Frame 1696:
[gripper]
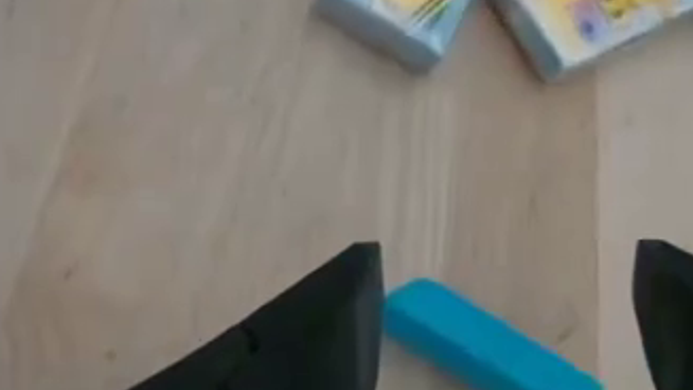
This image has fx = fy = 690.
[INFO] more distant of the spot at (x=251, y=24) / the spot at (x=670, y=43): the spot at (x=670, y=43)
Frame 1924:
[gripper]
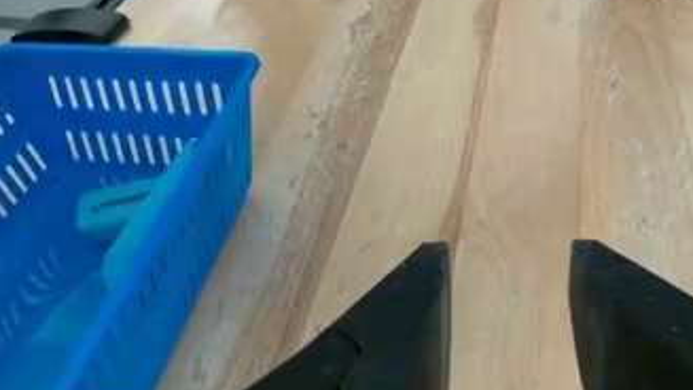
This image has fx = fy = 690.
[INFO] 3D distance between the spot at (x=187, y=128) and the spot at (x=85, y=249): 6.2 cm
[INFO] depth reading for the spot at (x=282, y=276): 27.1 cm
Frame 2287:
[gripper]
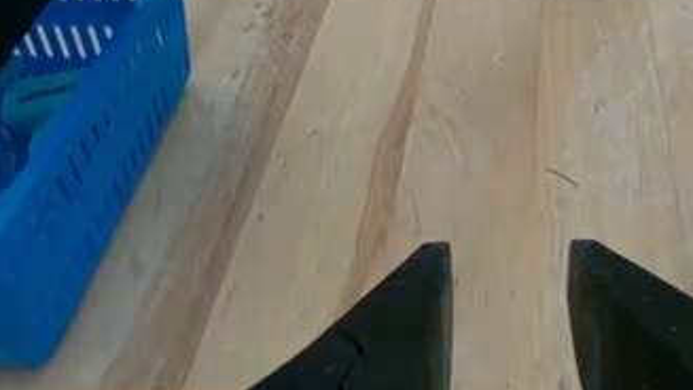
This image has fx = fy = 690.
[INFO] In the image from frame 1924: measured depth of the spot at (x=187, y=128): 30.0 cm
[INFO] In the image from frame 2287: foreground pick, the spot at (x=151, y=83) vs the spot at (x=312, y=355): the spot at (x=312, y=355)
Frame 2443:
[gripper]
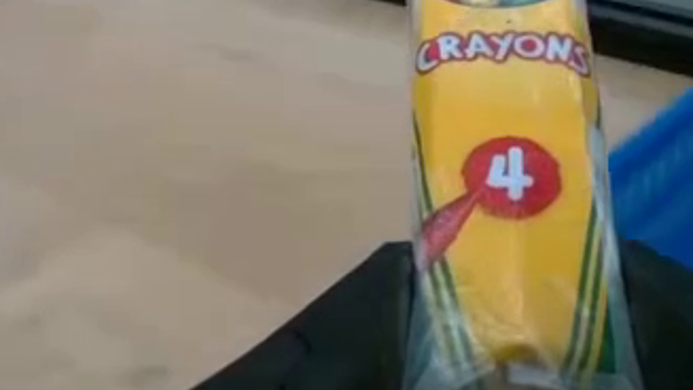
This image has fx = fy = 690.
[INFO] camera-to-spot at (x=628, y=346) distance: 8.8 cm
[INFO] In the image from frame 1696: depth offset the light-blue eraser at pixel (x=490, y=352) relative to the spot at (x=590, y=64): -5.1 cm
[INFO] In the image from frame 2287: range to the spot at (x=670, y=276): 20.3 cm
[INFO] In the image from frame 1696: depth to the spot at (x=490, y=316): 16.4 cm
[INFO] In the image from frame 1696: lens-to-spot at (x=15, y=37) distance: 17.2 cm
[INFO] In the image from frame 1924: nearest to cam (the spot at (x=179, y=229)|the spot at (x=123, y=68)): the spot at (x=179, y=229)
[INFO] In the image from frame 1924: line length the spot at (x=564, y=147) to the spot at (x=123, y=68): 19.3 cm
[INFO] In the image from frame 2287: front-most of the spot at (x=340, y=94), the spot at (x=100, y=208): the spot at (x=100, y=208)
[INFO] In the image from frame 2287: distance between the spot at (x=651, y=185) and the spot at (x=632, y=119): 3.3 cm
